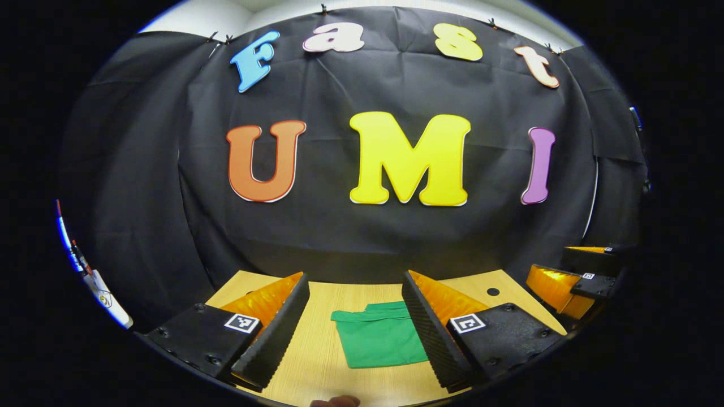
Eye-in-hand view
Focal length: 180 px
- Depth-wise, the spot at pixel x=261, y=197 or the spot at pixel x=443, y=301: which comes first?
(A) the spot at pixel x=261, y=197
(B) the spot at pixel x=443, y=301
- (B) the spot at pixel x=443, y=301
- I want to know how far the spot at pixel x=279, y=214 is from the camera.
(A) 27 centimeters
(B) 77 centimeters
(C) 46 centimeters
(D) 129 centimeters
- (C) 46 centimeters
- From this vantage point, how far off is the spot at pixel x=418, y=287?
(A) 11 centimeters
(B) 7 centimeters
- (A) 11 centimeters
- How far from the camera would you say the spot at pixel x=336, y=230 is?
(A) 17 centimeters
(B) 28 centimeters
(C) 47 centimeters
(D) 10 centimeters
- (C) 47 centimeters
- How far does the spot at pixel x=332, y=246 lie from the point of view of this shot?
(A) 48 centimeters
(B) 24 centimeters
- (A) 48 centimeters
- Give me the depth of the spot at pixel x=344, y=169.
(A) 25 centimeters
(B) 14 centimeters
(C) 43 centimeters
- (C) 43 centimeters
